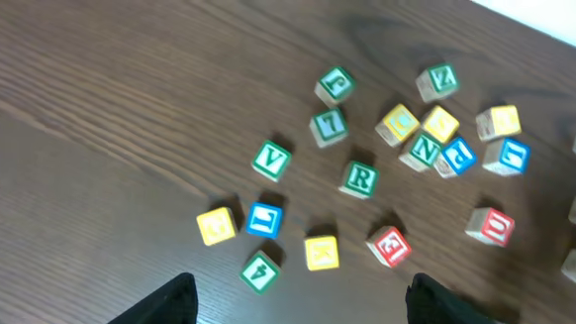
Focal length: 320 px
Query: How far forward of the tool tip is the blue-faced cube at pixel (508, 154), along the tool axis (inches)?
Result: Around 9.9 inches.
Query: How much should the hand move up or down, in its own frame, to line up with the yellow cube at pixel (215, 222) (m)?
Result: Down by 0.105 metres.
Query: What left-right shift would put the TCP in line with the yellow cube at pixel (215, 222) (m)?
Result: Left by 0.083 metres.
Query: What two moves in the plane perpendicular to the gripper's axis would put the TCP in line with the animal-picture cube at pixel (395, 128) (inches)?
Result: Right by 4.0 inches and down by 1.2 inches.
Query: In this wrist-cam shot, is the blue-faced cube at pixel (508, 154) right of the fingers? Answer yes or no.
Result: Yes.
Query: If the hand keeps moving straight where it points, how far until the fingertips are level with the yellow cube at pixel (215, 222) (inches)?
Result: Around 7.6 inches.
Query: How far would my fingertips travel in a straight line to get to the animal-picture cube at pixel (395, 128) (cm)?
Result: Around 27.9 centimetres.
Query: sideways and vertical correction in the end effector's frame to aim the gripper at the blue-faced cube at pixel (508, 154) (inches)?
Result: Right by 8.9 inches and down by 2.2 inches.
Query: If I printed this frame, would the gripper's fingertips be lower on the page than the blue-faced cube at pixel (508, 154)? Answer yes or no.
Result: Yes.
